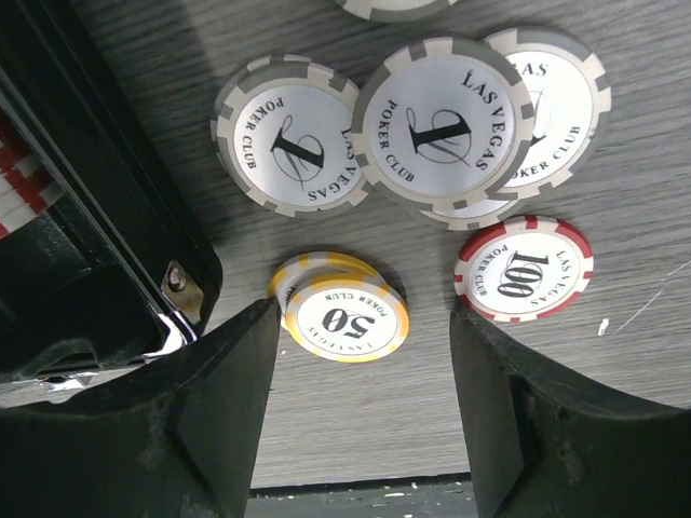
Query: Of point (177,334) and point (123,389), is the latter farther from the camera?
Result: No.
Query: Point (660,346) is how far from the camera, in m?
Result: About 0.154 m.
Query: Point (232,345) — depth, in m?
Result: About 0.105 m.
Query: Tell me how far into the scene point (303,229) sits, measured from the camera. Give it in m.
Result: About 0.135 m.
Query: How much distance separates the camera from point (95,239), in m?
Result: About 0.135 m.
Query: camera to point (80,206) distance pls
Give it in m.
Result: About 0.091 m.
